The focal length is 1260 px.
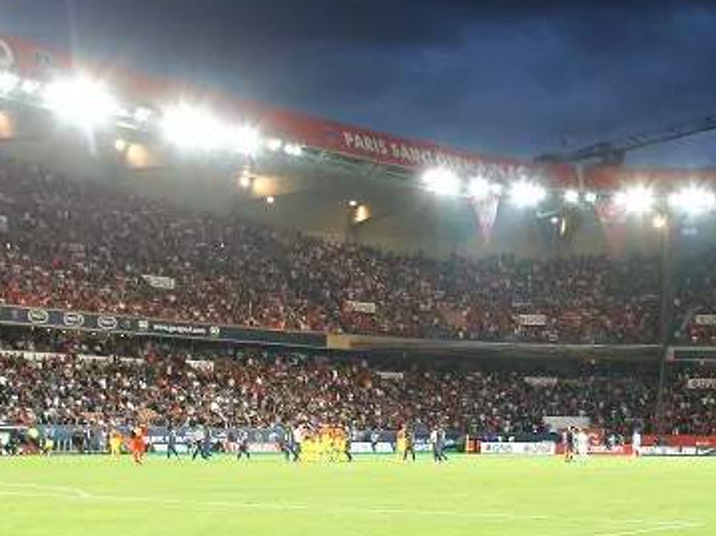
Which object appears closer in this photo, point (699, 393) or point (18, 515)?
point (18, 515)

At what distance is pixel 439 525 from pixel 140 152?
5261 cm

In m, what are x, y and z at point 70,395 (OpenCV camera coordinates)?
(-12.80, 5.77, 57.66)

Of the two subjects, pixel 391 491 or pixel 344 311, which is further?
pixel 344 311

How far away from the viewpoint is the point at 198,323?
6544 cm

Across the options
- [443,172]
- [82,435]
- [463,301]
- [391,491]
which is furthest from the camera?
[463,301]

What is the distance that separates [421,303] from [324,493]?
50.4 meters

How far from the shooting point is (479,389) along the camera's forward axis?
76.3m

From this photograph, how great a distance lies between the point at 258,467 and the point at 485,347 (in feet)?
120

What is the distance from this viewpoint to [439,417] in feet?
231

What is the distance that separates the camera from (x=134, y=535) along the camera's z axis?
16.7m

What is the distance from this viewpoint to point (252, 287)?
70626 millimetres

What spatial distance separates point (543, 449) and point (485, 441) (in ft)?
10.5

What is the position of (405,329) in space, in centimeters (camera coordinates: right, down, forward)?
(283, 366, 7449)

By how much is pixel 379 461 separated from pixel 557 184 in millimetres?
27101

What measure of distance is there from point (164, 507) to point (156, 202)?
163ft

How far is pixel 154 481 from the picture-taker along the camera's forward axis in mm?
30956

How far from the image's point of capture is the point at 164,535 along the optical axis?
54.6 feet

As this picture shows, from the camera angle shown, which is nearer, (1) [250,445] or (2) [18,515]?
(2) [18,515]

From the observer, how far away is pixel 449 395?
7467cm

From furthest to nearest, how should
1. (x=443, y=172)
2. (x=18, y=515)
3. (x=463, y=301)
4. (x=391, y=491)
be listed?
(x=463, y=301)
(x=443, y=172)
(x=391, y=491)
(x=18, y=515)

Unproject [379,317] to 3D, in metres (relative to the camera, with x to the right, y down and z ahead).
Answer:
(1.29, 2.93, 74.08)

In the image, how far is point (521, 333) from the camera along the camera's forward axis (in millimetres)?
77217
